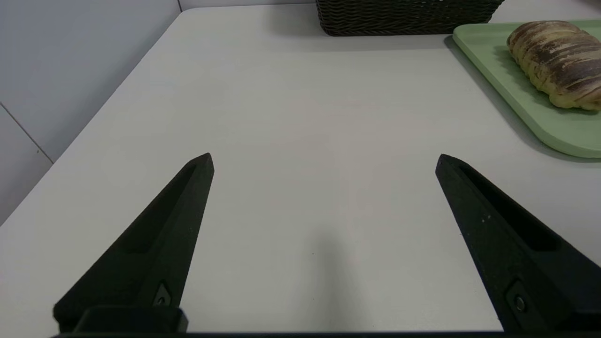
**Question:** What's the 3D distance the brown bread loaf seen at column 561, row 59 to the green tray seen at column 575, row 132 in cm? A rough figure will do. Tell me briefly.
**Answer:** About 8cm apart.

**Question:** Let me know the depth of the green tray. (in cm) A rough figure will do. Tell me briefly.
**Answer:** 26cm or so.

